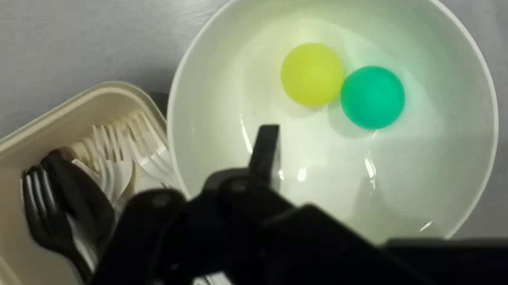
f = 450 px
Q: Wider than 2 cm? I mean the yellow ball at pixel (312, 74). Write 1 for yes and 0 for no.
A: 1
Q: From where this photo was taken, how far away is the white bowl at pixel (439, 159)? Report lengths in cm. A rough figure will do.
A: The camera is 27 cm from the white bowl at pixel (439, 159).
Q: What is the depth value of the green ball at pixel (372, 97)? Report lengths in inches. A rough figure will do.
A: Its depth is about 11 in.
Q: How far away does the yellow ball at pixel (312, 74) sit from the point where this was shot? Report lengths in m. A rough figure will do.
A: Estimated at 0.27 m.
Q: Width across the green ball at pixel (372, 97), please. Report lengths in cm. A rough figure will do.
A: Best guess: 4 cm.
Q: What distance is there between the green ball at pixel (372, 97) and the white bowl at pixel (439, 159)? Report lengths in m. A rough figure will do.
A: Roughly 0.06 m in a straight line.
